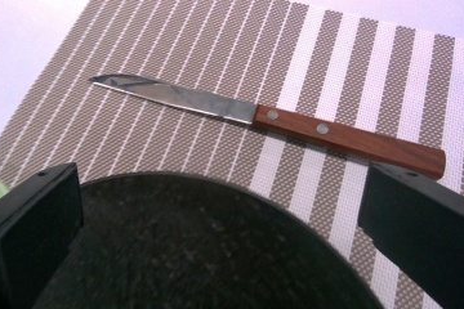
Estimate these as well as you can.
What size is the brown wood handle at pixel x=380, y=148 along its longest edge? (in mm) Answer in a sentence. The longest side of the brown wood handle at pixel x=380, y=148 is approximately 95 millimeters.
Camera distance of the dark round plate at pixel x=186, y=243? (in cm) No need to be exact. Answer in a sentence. The distance between the lens and the dark round plate at pixel x=186, y=243 is 13 centimeters.
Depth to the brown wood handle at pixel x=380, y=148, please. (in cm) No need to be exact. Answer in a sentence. From the lens, the brown wood handle at pixel x=380, y=148 is about 14 centimeters away.
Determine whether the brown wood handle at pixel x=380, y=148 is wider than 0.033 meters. Nope.
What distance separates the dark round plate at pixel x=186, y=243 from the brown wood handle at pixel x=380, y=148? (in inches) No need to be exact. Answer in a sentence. The direct distance between the dark round plate at pixel x=186, y=243 and the brown wood handle at pixel x=380, y=148 works out to 4 inches.
